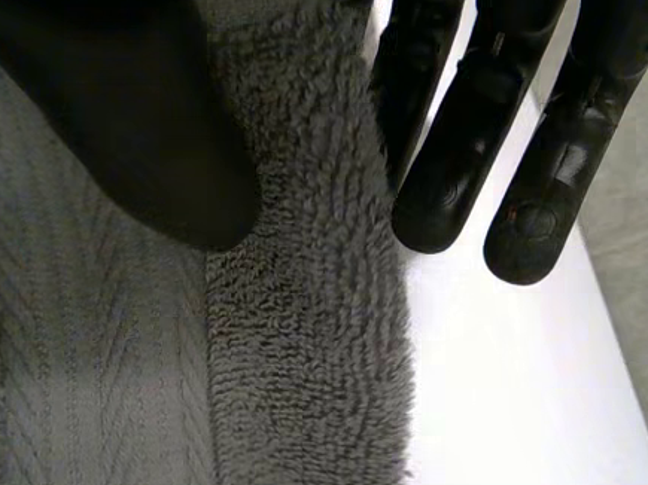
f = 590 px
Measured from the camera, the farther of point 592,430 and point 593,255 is point 593,255.
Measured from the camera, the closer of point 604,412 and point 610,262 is point 604,412.
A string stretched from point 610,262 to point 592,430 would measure 6.8 inches.
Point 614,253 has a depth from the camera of 20.5 inches.
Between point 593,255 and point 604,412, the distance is 6.3 inches.
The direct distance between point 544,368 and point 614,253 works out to 6.9 inches.
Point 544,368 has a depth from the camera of 16.0 inches.
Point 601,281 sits 20.6 inches from the camera.
